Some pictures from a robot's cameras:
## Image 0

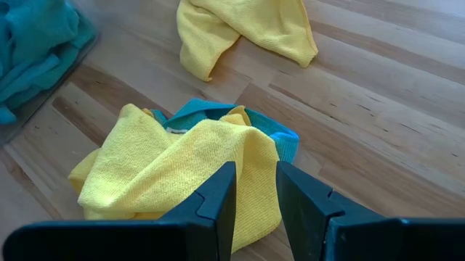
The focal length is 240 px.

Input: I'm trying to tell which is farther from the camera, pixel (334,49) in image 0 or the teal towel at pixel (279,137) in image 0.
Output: pixel (334,49) in image 0
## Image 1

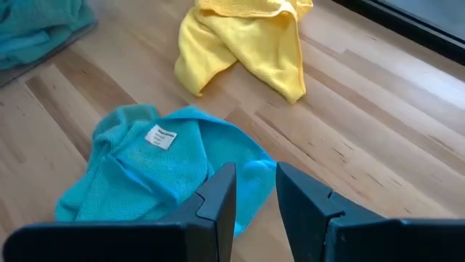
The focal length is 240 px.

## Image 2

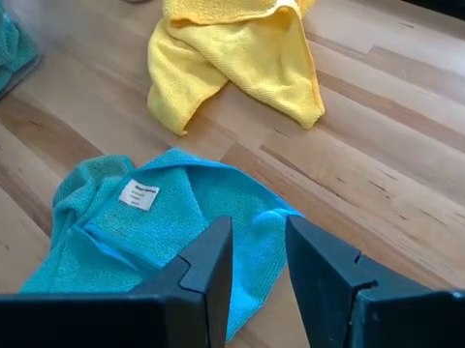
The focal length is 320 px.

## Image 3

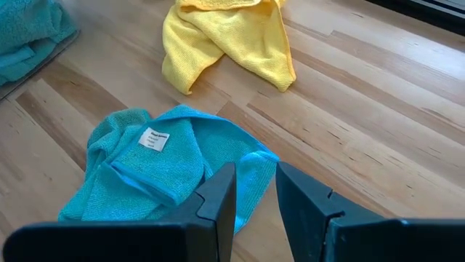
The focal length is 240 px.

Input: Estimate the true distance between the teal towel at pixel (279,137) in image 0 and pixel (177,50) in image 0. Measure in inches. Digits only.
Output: 7.8
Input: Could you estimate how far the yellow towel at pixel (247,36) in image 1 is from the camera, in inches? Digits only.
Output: 12.3
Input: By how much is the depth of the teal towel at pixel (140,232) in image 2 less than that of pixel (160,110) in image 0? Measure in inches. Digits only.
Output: 2.4
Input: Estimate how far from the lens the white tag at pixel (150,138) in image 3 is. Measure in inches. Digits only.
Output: 10.0
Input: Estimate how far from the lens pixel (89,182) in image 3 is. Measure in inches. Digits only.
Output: 9.6
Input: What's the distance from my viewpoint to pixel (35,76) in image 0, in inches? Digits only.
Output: 13.0
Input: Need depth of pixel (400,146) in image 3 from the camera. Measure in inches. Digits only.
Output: 9.6
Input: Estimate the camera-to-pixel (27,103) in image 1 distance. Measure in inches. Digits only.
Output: 12.2
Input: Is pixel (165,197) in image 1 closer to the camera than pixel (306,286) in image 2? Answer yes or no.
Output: No.
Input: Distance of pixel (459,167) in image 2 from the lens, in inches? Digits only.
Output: 9.8
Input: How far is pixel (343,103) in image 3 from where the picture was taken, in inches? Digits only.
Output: 10.6
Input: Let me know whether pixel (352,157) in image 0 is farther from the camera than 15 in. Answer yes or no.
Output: No.
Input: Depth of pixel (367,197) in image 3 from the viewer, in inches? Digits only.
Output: 9.0
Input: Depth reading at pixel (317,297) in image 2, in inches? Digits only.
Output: 3.0
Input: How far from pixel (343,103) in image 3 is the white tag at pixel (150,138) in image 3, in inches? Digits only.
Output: 8.6
